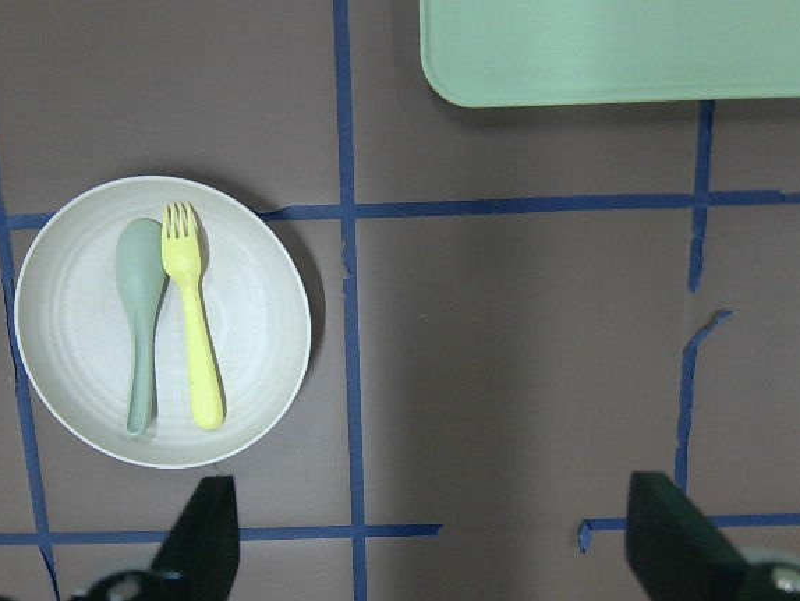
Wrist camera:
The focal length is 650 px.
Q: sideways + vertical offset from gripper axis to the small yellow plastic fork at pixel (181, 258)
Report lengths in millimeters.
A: Go 153 millimeters left and 29 millimeters up.
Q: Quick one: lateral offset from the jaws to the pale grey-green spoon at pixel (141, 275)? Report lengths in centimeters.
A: Looks like 18.3 centimeters left.
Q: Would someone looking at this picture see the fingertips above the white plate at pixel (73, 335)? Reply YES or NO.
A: NO.
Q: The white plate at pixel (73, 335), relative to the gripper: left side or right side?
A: Left, judging by the image.
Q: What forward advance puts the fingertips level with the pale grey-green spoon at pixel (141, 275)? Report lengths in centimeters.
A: 29.1 centimeters along the approach axis.
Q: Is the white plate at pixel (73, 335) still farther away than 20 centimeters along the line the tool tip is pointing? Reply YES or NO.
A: YES
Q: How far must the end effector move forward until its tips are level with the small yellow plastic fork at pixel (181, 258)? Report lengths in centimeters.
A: Looks like 28.7 centimeters.
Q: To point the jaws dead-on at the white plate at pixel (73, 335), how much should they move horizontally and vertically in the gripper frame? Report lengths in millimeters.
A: It's 239 millimeters left and 26 millimeters down.
